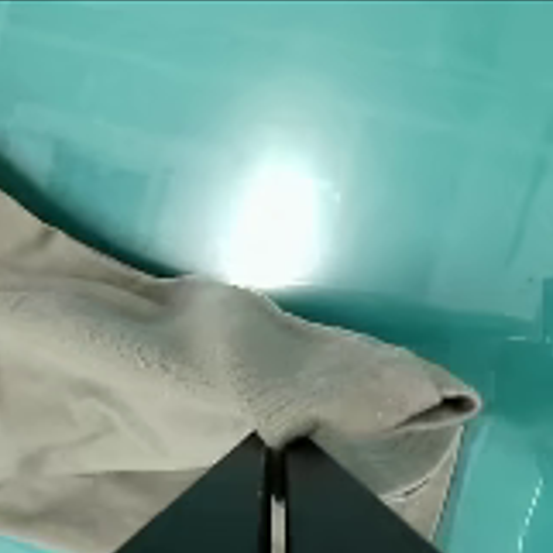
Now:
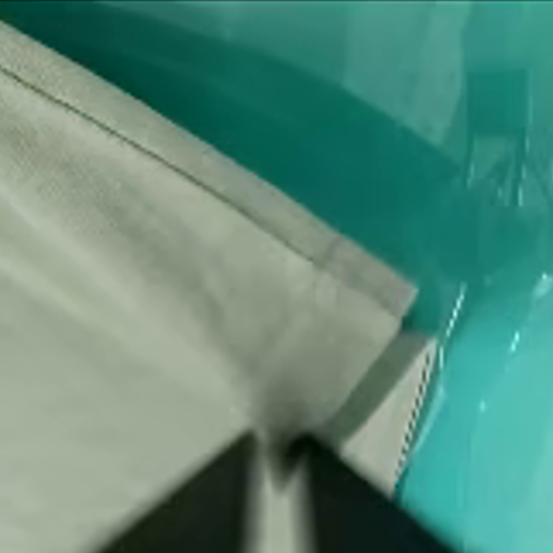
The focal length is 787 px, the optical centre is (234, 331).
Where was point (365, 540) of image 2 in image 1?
on the gripper
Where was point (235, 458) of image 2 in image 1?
on the gripper
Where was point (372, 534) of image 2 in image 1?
on the gripper
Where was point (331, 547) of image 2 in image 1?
on the gripper
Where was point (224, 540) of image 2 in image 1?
on the gripper
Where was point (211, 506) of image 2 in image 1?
on the gripper
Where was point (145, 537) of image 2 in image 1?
on the gripper
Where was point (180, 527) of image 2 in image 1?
on the gripper
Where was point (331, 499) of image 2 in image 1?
on the gripper
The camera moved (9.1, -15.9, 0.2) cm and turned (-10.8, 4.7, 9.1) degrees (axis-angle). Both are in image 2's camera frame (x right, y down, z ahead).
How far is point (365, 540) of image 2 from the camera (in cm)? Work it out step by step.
In image 1: it moves with the camera, so can't triangulate
Estimated depth ≈ 11.6 cm
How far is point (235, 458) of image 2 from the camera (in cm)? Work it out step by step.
In image 1: it moves with the camera, so can't triangulate
Estimated depth ≈ 15.0 cm
